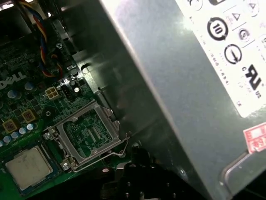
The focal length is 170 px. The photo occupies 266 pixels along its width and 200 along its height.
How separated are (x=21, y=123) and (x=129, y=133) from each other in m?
0.108

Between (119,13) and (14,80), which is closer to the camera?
(119,13)

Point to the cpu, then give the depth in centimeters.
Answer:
(27, 164), 15.5 centimeters

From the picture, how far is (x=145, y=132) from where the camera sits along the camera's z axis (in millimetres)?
79

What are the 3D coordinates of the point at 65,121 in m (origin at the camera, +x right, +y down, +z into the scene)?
(-0.069, 0.018, 0.169)

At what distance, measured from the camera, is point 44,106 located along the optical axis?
0.167m

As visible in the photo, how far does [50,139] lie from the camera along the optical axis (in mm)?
165

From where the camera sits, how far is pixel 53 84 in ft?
0.555

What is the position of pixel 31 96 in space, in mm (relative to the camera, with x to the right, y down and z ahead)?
(-102, -6, 165)

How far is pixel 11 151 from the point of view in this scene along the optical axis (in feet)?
0.518

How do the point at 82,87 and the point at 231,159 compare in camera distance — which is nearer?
the point at 231,159

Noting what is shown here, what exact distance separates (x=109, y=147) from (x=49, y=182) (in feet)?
0.231

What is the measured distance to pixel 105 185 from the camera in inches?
3.78

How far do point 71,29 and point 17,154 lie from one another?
126 millimetres

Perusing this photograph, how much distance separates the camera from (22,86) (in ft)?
0.538

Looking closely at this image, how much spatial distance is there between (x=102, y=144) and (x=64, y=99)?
0.061 m

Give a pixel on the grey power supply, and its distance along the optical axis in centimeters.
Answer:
[187,83], 4.3 centimeters

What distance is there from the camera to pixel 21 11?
0.140 m

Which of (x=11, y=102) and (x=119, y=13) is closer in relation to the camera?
(x=119, y=13)
